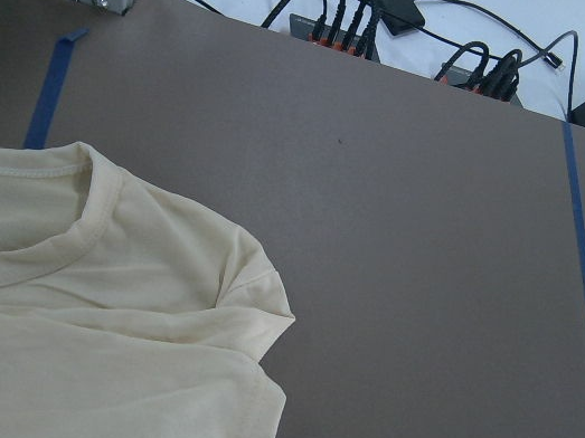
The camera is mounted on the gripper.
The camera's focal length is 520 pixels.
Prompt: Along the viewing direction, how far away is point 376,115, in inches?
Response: 15.3

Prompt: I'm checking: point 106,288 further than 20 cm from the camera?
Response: Yes.

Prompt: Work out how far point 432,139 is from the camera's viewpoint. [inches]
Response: 15.7

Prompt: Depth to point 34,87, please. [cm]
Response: 30.9

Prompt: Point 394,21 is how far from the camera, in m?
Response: 0.570

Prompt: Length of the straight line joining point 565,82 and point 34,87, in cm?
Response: 59.8

